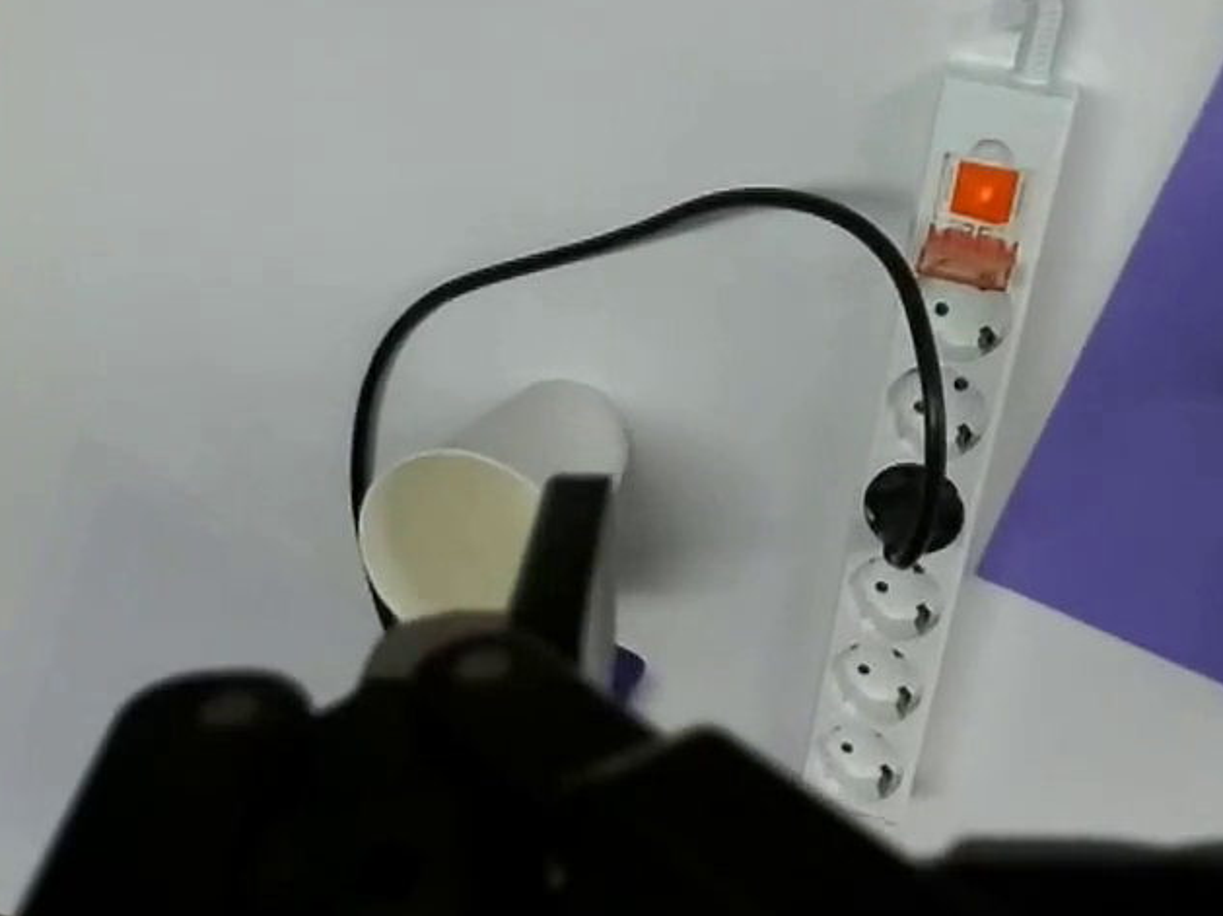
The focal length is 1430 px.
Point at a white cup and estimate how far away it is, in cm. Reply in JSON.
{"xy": [448, 514], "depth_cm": 53.9}
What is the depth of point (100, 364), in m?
0.692
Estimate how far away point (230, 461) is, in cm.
69.3
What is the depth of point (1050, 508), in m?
0.591
